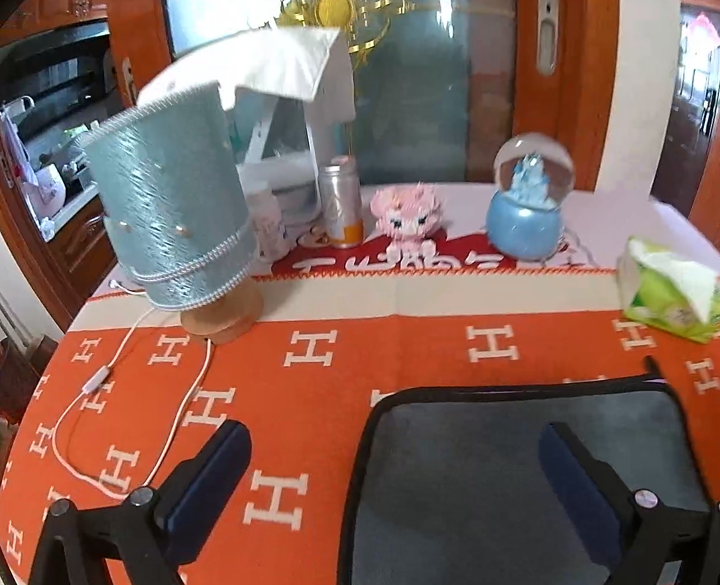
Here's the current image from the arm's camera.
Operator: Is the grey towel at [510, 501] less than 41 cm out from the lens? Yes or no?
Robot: yes
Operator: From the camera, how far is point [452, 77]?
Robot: about 50.8 cm
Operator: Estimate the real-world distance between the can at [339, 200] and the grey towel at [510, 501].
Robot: about 36.6 cm
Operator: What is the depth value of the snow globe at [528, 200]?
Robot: about 36.3 cm
